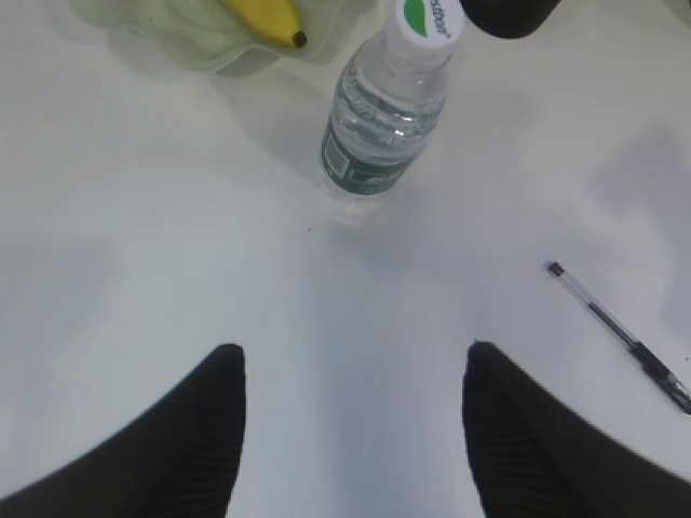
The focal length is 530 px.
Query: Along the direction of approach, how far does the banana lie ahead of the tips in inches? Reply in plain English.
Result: For the fingertips to be even with the banana, the arm must advance 11.0 inches.
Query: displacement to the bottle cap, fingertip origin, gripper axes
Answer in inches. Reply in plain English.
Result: Reaching the bottle cap means the fingers travel 1.1 inches to the right, 3.0 inches up and 5.4 inches forward.
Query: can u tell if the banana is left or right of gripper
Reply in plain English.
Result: Relative to my fingers, the banana is on my left.
